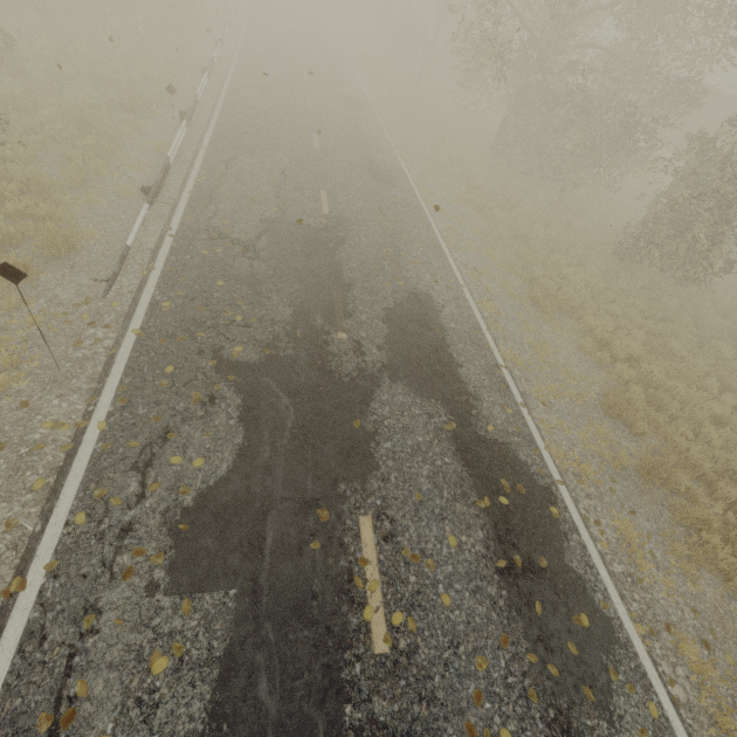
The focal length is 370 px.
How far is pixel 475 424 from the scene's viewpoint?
6845mm

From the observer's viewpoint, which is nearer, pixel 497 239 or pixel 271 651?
pixel 271 651

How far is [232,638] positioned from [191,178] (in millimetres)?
10802

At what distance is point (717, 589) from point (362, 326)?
7.51 metres

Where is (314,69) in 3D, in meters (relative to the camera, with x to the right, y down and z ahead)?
(-3.21, -17.65, 22.02)

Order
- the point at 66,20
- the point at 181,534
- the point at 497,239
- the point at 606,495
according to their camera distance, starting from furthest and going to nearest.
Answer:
the point at 66,20, the point at 497,239, the point at 606,495, the point at 181,534

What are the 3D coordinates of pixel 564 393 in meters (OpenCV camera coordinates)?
(4.36, 0.55, 8.34)

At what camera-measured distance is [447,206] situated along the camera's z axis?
14.0m

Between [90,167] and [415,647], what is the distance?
482 inches

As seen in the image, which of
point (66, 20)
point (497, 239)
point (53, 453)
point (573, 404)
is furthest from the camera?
point (66, 20)

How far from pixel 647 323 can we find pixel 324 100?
17305mm

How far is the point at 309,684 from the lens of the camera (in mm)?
3842

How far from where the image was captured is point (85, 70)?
13182mm

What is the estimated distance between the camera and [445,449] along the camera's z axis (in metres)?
6.25

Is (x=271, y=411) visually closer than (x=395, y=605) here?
No

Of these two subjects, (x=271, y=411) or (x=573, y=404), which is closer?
(x=271, y=411)

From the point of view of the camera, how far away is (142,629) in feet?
12.6

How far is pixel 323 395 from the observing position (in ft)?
20.7

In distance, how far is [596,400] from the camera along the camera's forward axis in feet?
28.2

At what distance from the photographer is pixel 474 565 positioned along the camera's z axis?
5092mm

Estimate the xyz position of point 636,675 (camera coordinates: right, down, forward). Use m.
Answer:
(3.42, 3.91, 4.79)

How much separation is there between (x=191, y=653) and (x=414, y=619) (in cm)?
244

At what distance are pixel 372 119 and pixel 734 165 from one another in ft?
47.5
